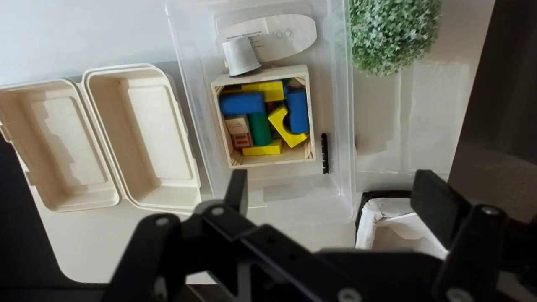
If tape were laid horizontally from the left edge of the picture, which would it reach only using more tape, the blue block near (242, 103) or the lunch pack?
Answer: The blue block
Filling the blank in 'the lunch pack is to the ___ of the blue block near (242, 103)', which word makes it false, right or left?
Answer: Right
